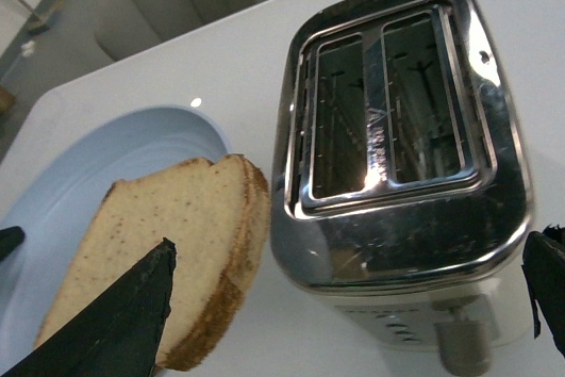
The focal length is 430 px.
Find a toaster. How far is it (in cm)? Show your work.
Location: (402, 182)
Opposite edges: (272, 175), (529, 175)
Size in the image = 529 - 272 = 257 px
Actual size ≈ 15.0 cm
Depth = focal length * actual size / size in the image = 430 * 15.0 / 257 = 25.1 cm
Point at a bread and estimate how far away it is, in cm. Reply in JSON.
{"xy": [211, 207], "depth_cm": 18.7}
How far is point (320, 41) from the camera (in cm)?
34.4
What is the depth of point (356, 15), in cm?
34.0
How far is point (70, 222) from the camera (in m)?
0.292
